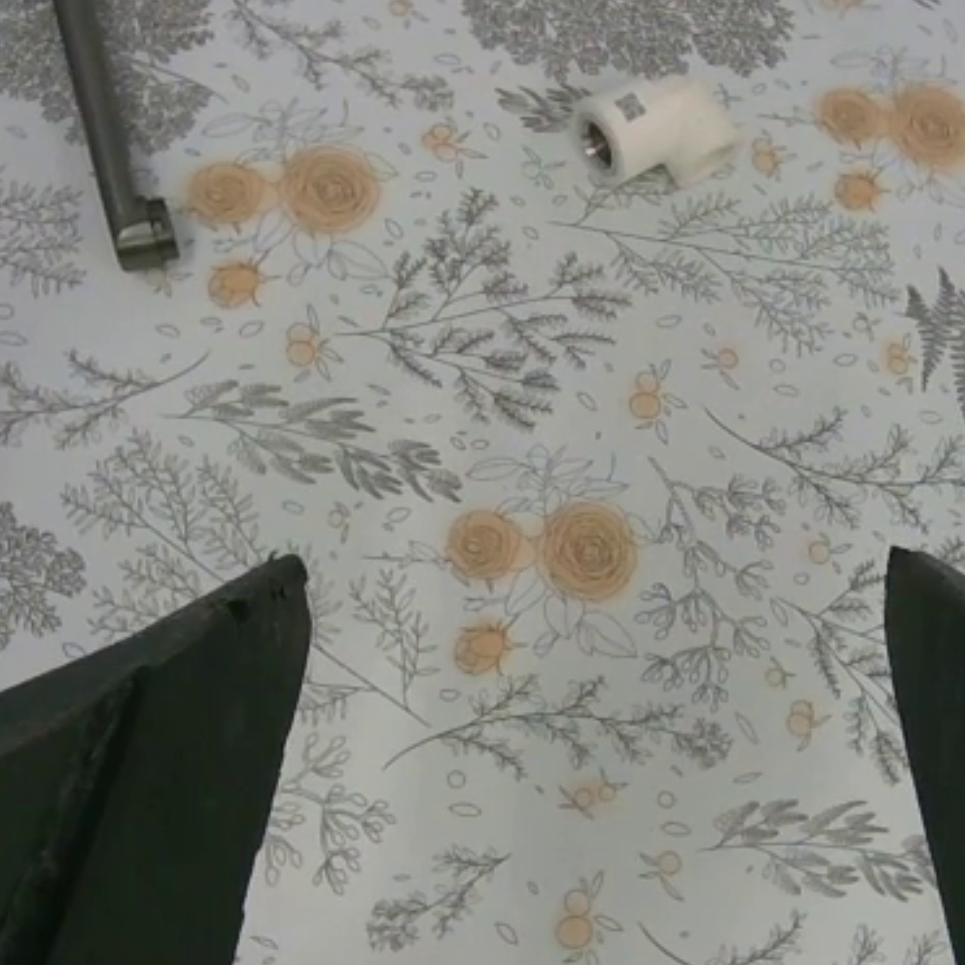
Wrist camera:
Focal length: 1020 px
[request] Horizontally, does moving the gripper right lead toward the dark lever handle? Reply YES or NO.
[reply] NO.
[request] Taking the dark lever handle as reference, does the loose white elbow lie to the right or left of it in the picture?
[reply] right
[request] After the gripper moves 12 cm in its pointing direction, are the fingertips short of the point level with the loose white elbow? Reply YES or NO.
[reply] YES.
